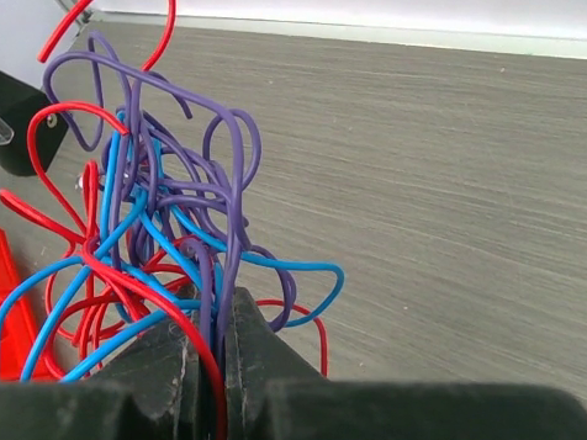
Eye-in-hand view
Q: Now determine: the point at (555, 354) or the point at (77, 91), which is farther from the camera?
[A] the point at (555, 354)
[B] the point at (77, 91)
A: B
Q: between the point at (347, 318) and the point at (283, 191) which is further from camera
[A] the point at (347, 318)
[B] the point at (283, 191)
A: B
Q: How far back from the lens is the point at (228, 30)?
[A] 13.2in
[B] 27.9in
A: B
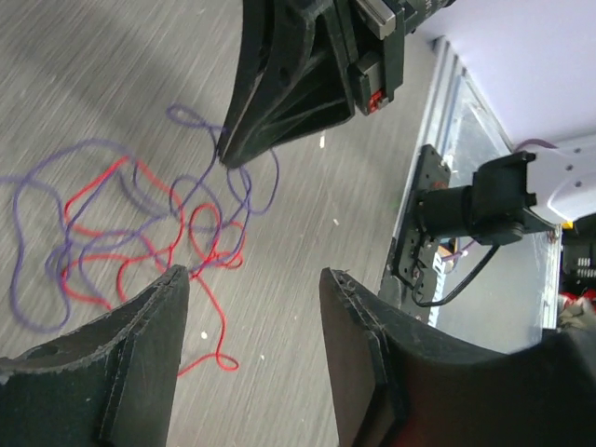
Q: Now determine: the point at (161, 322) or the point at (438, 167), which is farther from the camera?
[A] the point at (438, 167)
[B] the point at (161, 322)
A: A
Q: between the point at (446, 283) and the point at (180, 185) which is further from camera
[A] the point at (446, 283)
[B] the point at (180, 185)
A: A
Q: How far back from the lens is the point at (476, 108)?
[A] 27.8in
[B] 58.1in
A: A
